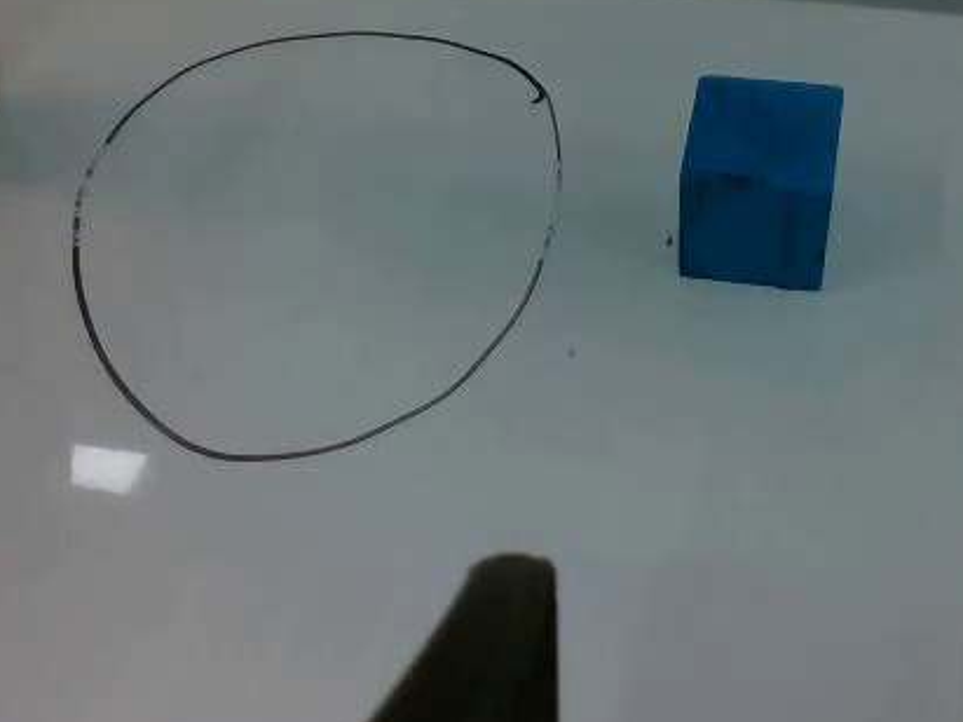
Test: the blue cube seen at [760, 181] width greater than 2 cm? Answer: Yes
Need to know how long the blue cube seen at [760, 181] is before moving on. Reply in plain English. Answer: Somewhere around 7 cm.
